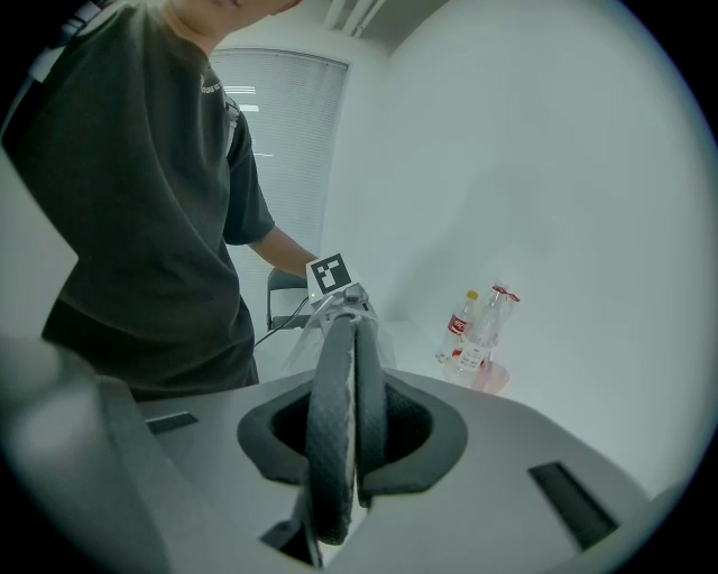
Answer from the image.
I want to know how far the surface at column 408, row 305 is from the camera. 67.4 cm
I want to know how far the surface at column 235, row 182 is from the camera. 24.5 cm
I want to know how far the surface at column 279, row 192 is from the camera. 102.6 cm
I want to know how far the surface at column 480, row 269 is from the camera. 40.9 cm
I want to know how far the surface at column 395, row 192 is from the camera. 68.2 cm
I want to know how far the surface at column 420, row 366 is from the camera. 46.7 cm
